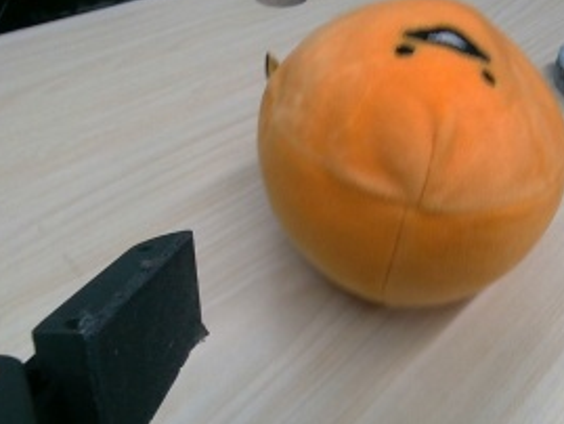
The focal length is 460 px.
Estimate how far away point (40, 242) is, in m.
0.219
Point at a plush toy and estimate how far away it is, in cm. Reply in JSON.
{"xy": [418, 150], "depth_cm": 12.5}
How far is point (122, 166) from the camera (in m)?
0.261
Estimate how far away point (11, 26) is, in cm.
175.0
